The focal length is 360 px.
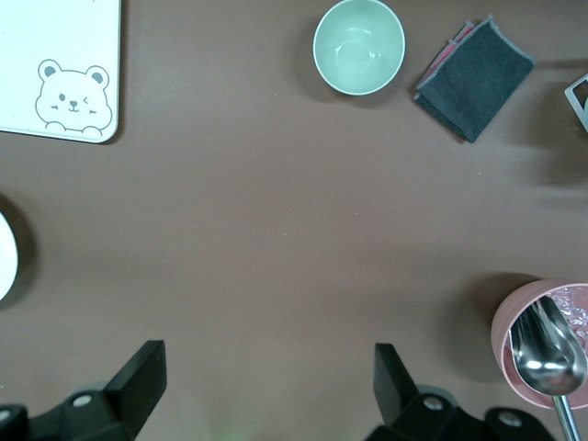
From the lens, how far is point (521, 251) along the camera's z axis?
556 millimetres

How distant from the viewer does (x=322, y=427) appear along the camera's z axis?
0.623 metres

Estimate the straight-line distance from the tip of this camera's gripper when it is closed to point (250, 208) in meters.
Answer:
0.403

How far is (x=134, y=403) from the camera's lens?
0.120m

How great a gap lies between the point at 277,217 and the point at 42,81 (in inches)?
15.77

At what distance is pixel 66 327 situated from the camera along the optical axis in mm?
600

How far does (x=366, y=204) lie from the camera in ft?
1.798

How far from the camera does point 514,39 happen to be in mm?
500

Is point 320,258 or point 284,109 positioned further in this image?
point 320,258

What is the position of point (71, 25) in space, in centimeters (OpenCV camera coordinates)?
(-32.3, -28.2, 50.5)

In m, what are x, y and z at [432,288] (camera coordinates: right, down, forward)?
(0.219, 0.108, 0.571)

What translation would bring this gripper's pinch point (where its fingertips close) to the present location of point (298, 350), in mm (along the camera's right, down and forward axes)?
(14, 156, 433)

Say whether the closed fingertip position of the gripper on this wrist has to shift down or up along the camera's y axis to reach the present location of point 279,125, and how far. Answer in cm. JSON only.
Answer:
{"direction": "up", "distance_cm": 20.3}

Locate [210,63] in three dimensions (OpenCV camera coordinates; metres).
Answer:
(-0.124, -0.230, 0.514)

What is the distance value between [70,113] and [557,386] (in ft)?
2.702

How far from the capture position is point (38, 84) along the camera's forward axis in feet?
1.711

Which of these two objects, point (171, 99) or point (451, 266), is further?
point (451, 266)

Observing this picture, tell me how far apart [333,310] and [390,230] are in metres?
0.159

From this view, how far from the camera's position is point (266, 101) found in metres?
0.523

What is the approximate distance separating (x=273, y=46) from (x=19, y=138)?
412 millimetres

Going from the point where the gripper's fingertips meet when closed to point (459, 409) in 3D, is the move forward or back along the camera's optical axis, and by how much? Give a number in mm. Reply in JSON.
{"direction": "back", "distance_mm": 58}

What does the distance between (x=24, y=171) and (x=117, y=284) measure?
226mm

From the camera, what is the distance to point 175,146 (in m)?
0.538

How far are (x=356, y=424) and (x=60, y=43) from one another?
767 millimetres
